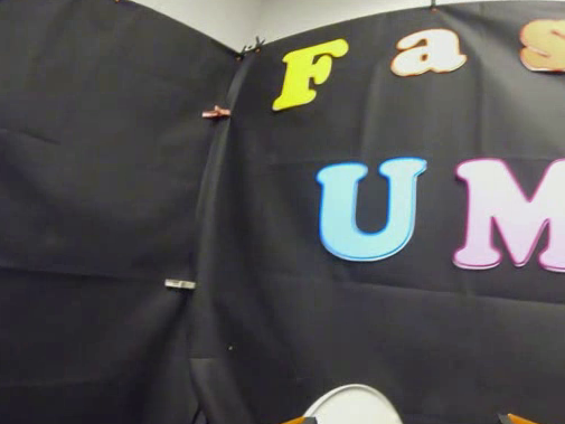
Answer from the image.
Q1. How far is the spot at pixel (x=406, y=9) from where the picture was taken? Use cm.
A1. 125.0cm

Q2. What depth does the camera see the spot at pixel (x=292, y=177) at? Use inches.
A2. 47.8in

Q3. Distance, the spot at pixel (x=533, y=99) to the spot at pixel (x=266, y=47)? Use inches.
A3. 51.1in

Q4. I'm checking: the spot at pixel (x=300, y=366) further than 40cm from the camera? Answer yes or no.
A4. yes

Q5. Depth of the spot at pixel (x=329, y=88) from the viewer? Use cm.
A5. 127.7cm

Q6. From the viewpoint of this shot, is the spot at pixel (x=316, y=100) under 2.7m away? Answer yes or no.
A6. yes

